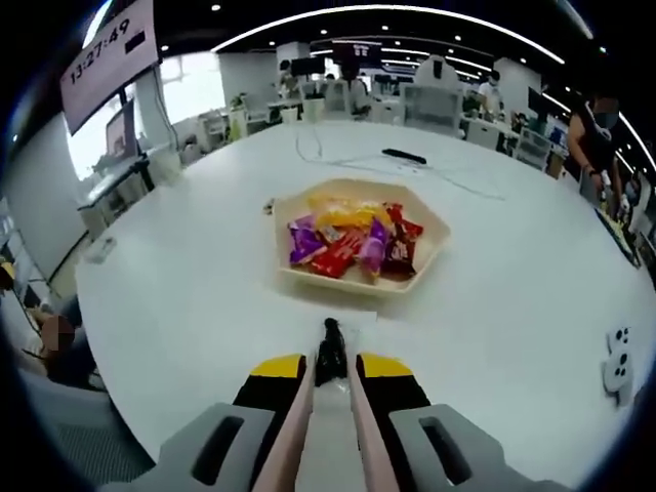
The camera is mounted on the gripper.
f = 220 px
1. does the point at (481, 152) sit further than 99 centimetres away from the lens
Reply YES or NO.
NO.
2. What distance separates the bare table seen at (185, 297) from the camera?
21.0 centimetres.
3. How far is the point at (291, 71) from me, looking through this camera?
279.4 centimetres.
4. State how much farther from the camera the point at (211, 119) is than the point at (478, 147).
259.7 centimetres.
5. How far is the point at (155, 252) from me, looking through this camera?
27.2 centimetres.
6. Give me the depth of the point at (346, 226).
26.0 centimetres.
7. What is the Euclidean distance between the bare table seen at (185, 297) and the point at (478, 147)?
105.3 centimetres.
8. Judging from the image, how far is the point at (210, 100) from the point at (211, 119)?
99.4 centimetres.
